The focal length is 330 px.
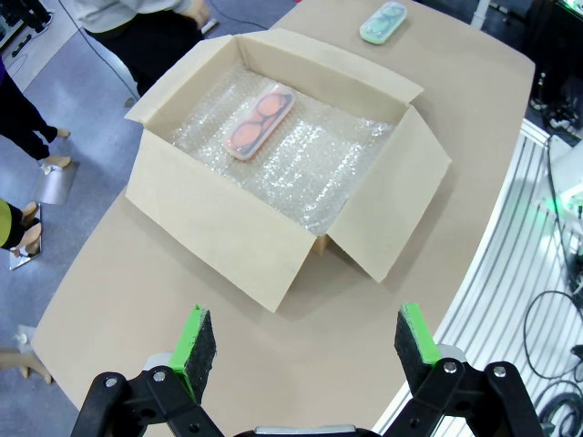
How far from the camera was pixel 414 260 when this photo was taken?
48.8cm

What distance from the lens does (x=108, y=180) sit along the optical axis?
1.699 metres

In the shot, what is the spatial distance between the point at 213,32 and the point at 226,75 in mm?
1810

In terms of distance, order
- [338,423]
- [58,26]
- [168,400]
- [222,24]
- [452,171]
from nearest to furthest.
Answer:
[168,400] → [338,423] → [452,171] → [222,24] → [58,26]

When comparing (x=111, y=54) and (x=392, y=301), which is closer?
(x=392, y=301)

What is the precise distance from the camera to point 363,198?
422mm

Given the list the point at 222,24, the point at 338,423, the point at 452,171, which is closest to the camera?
the point at 338,423

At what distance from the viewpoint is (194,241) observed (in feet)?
1.577

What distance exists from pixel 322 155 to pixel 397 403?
1.498 ft

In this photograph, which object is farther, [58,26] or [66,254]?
[58,26]

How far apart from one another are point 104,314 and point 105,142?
167.9 cm

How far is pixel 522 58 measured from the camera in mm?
609

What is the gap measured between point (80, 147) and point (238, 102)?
1.772 metres

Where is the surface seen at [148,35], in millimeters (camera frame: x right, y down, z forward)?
(-439, -574, 831)

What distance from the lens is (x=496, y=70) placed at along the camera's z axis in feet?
1.969

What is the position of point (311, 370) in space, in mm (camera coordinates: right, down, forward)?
(30, 215, 450)

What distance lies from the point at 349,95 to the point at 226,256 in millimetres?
338

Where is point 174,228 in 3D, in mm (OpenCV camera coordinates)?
(-182, 7, 494)

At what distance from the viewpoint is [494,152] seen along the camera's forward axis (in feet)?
1.756

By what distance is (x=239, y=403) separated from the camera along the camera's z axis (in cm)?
44.2

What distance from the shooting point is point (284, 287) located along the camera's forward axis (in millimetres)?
431

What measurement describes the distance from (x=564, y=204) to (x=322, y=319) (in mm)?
673

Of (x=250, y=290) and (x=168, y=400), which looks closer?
(x=168, y=400)
